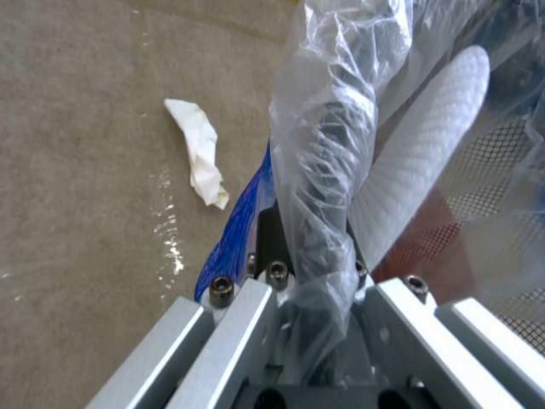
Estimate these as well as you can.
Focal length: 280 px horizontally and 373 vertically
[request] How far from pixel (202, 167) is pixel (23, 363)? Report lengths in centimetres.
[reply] About 34 centimetres apart.
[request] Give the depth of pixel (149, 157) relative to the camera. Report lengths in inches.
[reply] Estimated at 22 inches.
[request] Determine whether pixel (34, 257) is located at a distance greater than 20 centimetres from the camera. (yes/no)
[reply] Yes.
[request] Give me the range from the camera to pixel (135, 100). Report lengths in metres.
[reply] The depth is 0.61 metres.
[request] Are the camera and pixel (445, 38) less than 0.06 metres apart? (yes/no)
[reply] No.
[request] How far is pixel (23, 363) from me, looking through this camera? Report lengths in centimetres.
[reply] Approximately 35 centimetres.
